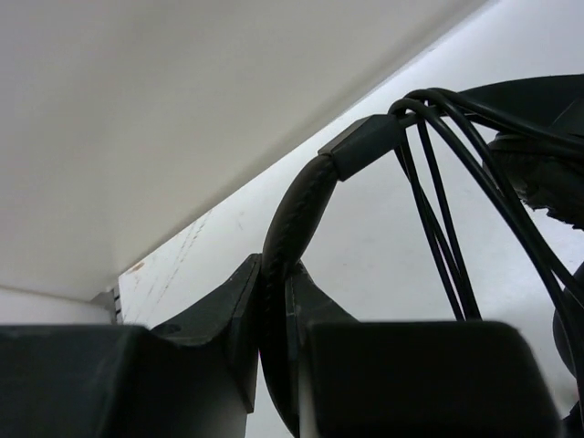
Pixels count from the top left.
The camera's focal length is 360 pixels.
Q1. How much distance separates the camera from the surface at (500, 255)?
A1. 0.381 meters

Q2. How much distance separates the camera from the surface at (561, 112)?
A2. 0.116 meters

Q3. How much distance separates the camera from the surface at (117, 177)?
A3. 0.508 meters

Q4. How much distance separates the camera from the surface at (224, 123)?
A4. 0.505 meters

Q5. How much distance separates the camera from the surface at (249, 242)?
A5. 0.557 meters

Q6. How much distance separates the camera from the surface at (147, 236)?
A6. 0.634 meters

